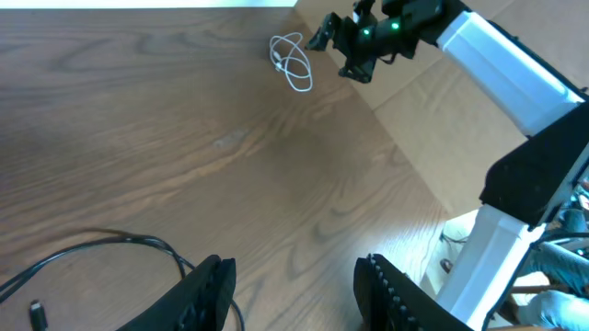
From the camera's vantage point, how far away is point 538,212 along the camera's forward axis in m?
0.298

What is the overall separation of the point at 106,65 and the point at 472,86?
79.2cm

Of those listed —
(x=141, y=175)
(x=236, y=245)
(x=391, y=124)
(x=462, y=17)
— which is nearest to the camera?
(x=462, y=17)

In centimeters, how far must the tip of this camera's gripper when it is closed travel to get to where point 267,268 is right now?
40.5

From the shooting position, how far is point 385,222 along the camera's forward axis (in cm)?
70.4

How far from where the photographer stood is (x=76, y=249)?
0.345 metres

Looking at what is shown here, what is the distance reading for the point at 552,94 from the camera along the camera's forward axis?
0.997ft

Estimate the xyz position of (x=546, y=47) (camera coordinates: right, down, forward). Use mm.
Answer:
(534, -254, 633)

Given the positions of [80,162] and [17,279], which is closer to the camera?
[17,279]

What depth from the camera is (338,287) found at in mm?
539

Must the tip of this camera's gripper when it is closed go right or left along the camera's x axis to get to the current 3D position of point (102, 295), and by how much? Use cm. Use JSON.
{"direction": "left", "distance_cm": 22.2}

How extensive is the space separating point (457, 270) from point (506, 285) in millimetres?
51

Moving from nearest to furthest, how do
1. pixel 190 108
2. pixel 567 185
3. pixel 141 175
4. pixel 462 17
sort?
pixel 567 185
pixel 462 17
pixel 141 175
pixel 190 108

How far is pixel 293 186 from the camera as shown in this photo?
1.926ft

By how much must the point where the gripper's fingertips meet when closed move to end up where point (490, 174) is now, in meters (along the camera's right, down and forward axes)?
(0.217, -0.024, 0.235)

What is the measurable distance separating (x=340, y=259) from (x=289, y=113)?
33.4 centimetres

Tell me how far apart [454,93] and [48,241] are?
0.860 meters

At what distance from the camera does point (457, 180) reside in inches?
33.81

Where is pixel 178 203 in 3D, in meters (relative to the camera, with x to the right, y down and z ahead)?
(-0.175, 0.056, 0.439)

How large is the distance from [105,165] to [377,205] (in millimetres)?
560

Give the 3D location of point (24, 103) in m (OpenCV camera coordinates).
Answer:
(-0.351, -0.081, 0.382)

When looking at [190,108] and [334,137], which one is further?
[334,137]

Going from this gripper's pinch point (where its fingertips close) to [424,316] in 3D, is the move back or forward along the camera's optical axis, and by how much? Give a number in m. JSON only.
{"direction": "back", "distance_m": 0.036}

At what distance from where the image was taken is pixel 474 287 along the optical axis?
0.353 metres

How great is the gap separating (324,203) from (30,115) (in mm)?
484

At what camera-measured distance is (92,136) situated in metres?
0.411

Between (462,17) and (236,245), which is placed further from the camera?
(236,245)
